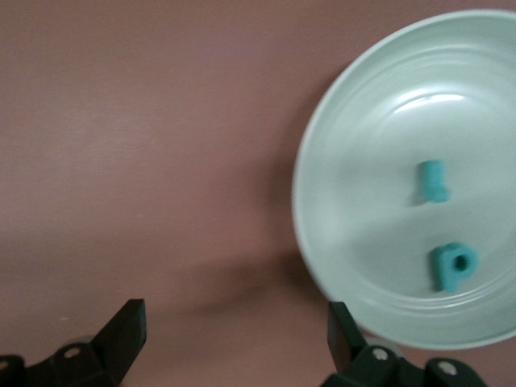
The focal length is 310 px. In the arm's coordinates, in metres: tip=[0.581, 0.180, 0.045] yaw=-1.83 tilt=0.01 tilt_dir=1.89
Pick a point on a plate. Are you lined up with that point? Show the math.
Plate: at (429, 96)
Going straight down, the gripper lands at: (243, 273)
Gap right in the image ≈ 0.118 m
Gap up in the image ≈ 0.115 m
Image right, in the arm's axes = (cos(yaw), sin(yaw)) = (cos(-1.83), sin(-1.83)) = (-0.256, -0.967)
Image up, in the arm's axes = (-sin(yaw), cos(yaw)) = (0.967, -0.256)
Move = gap right × image right + gap up × image up = 0.118 × (-0.256, -0.967) + 0.115 × (0.967, -0.256) = (0.081, -0.144) m
Target = tip + move = (0.581, 0.180) + (0.081, -0.144) = (0.662, 0.036) m
Length of the move = √(0.081² + (-0.144)²) = 0.165 m
Lined up (within 0.02 m)? 0.165 ≥ 0.02, so no
